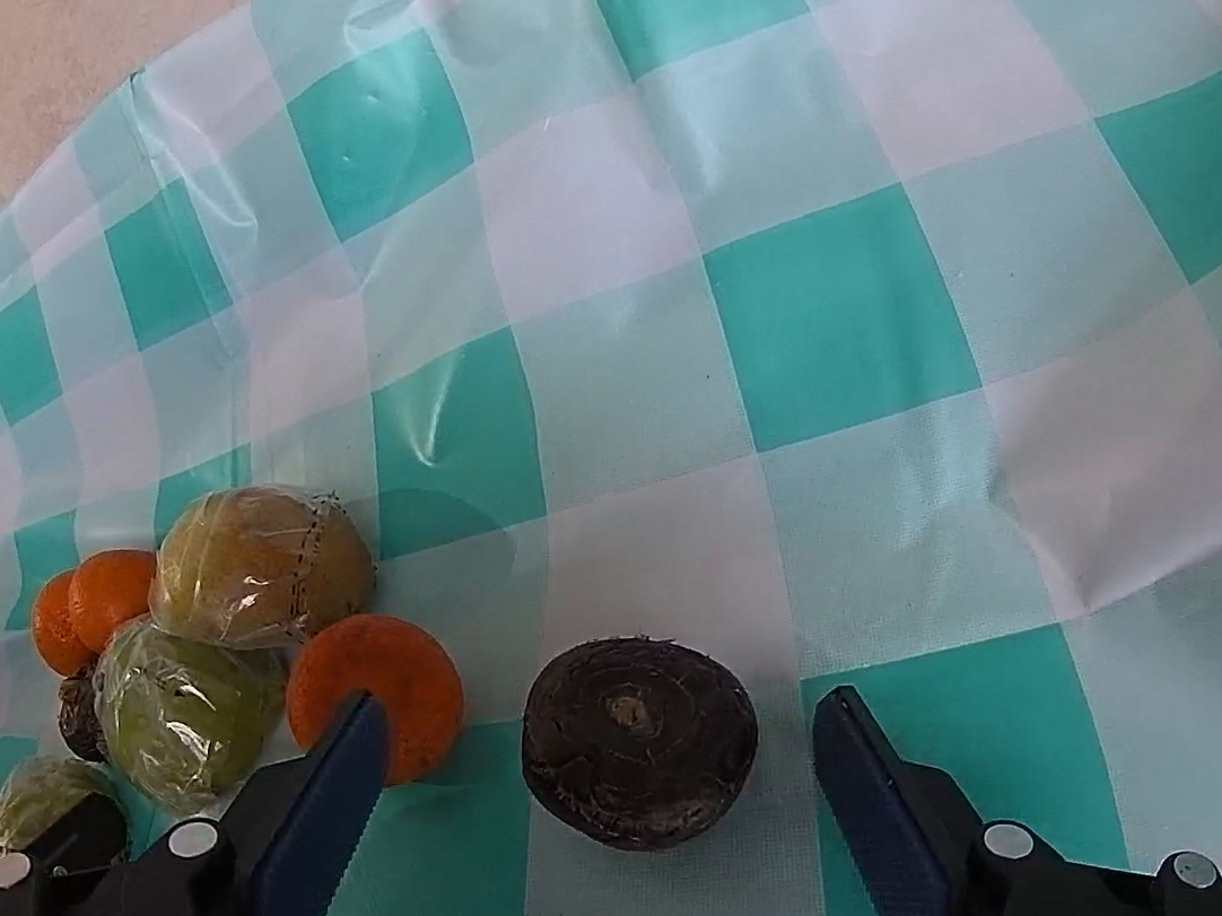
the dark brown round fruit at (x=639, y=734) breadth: 4.1 centimetres.
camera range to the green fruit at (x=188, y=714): 15.1 centimetres.
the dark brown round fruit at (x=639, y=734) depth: 11.4 centimetres.
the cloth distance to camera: 14.4 centimetres.
